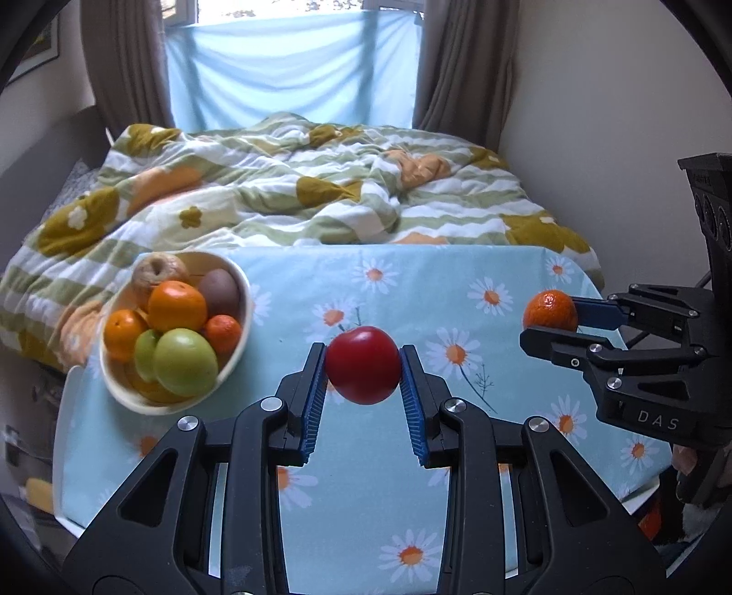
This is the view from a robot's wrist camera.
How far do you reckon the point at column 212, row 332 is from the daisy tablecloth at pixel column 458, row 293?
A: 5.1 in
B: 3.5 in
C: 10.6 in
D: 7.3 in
C
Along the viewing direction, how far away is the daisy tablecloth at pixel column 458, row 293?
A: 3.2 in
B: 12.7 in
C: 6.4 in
B
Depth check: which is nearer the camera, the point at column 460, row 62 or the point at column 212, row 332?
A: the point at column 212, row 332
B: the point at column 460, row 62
A
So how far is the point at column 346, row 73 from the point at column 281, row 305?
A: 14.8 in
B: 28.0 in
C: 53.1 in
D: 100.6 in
C
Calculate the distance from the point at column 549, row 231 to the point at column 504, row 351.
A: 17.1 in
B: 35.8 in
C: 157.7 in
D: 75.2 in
A
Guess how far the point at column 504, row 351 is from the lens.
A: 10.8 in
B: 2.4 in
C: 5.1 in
A
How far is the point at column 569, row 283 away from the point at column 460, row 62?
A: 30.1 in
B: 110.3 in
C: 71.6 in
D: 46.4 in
D
